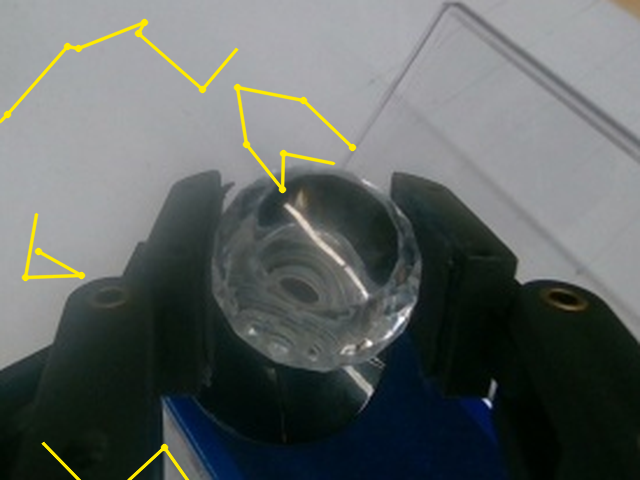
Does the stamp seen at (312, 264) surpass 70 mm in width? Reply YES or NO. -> NO.
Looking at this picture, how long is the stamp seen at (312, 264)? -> 53 mm.
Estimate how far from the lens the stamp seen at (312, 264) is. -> 84 mm.
